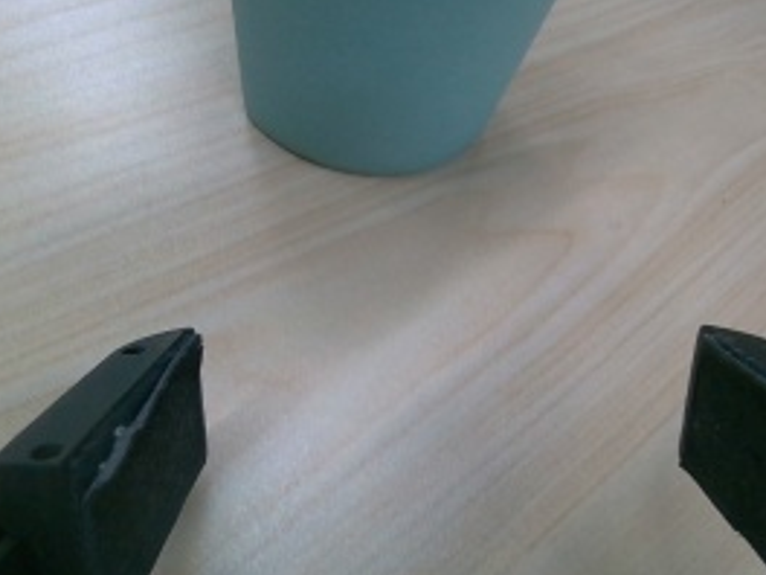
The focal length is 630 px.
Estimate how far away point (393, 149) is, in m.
0.149
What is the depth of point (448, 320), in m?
0.140
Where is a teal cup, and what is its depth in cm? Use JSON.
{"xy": [381, 53], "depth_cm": 12.5}
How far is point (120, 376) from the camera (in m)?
0.078
